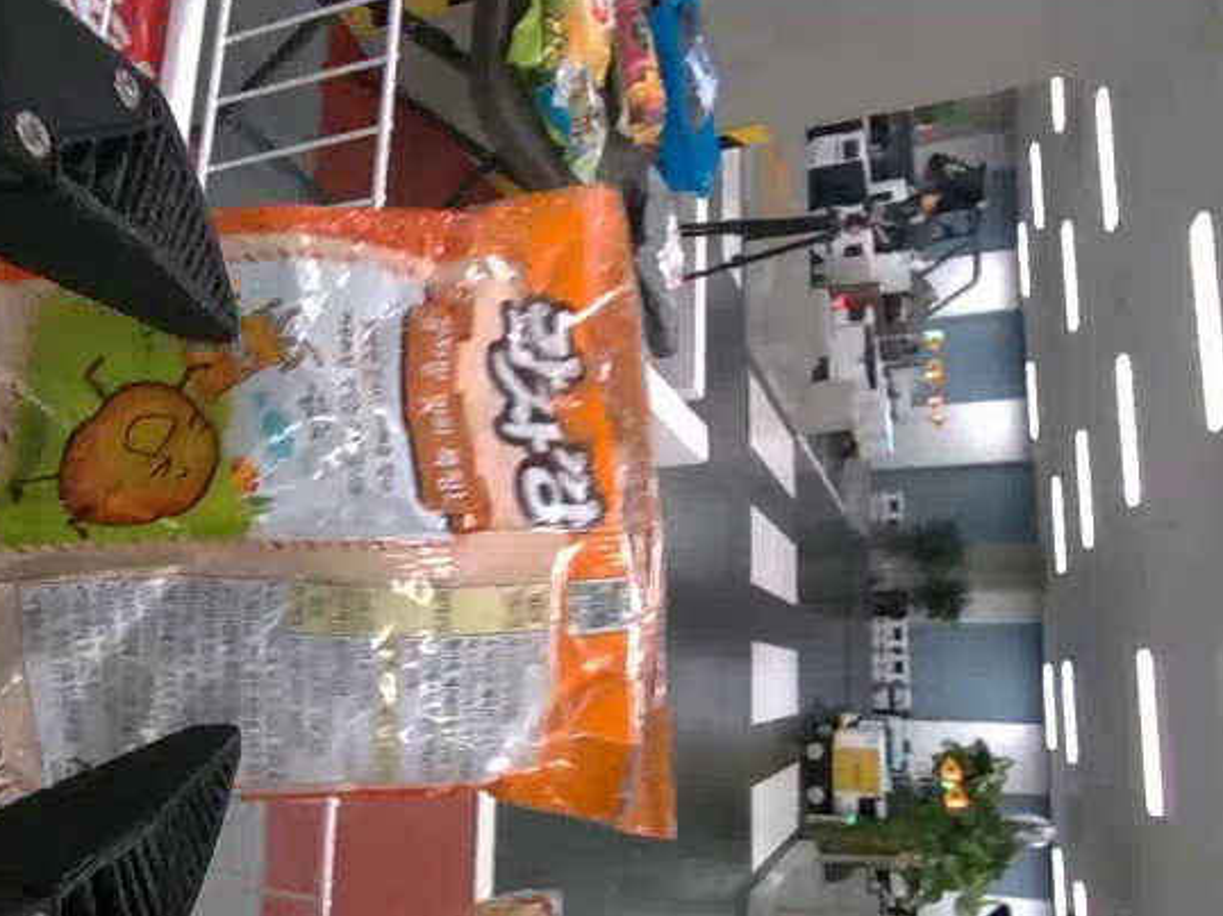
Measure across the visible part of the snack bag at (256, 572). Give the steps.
Actual span ≈ 12.9 cm
Opposite edges: (256, 210), (256, 792)
Span in the image = 792 − 210 = 582 px
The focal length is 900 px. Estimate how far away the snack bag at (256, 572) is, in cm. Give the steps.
Depth = focal length × actual span / span in the image = 900 × 12.9 / 582 = 19.9 cm
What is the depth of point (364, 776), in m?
0.205
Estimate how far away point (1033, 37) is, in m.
1.850
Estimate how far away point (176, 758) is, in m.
0.146
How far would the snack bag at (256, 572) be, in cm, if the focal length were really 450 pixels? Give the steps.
Depth = focal length × actual span / span in the image = 450 × 12.9 / 582 = 10.0 cm
